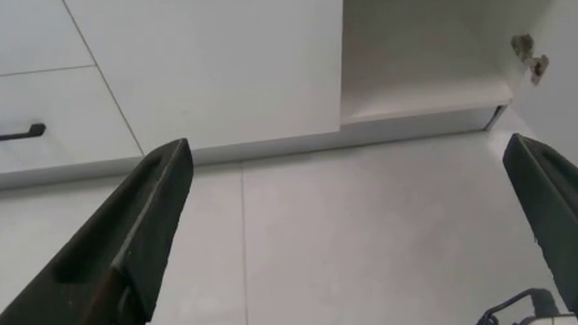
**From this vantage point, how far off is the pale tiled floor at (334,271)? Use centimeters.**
78.3 centimeters

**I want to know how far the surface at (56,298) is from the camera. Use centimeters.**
7.6 centimeters

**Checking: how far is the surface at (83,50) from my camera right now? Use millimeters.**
658 millimeters

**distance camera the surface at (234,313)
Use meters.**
0.745 meters

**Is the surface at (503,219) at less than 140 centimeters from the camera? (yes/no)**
yes

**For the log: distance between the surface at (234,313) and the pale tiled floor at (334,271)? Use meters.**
0.195 meters

